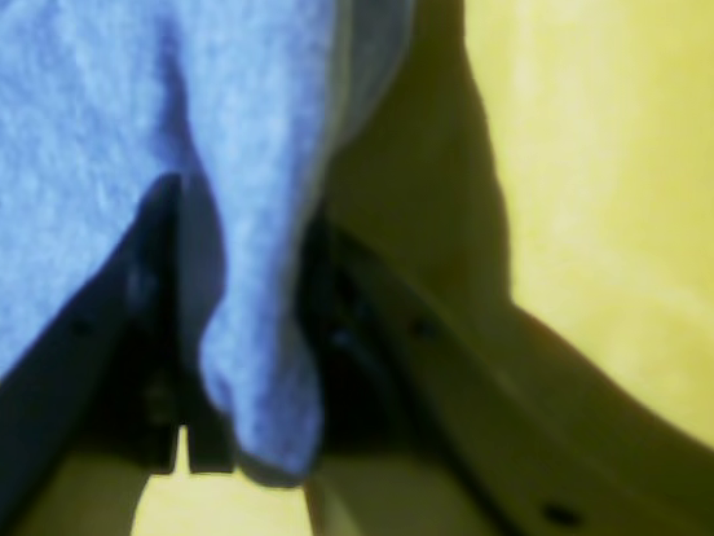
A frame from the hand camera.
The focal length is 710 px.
<question>hey which is further back, point (367, 268) or point (477, 35)
Tell me briefly.</question>
<answer>Point (477, 35) is further away.</answer>
<question>In this picture, how far from the camera is point (581, 180) in cm? Tell me briefly.</question>
<answer>It's about 13.1 centimeters away.</answer>
<question>Looking from the camera, how much further away is point (577, 78) than point (366, 295) in cm? Tell me briefly.</question>
<answer>Something like 4.1 centimeters.</answer>
<question>dist point (577, 78) to point (367, 268) in cm? Tell me briefly.</question>
<answer>Straight line: 6.1 centimeters.</answer>
